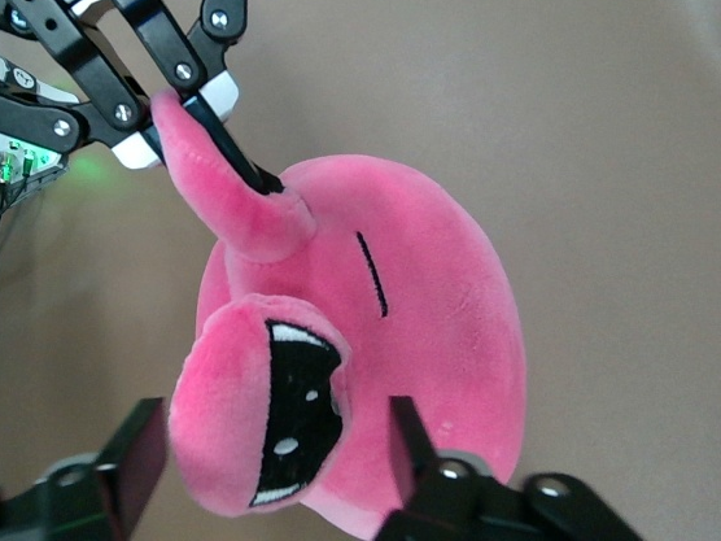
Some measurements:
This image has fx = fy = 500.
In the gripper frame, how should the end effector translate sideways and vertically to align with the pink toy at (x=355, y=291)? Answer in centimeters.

To center the pink toy at (x=355, y=291) on the tool axis, the gripper moves 2.8 cm to the right and 3.5 cm up.

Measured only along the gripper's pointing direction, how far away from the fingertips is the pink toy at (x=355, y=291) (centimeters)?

2.5 cm more.

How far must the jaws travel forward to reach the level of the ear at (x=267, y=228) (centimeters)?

The ear at (x=267, y=228): 1.2 cm.

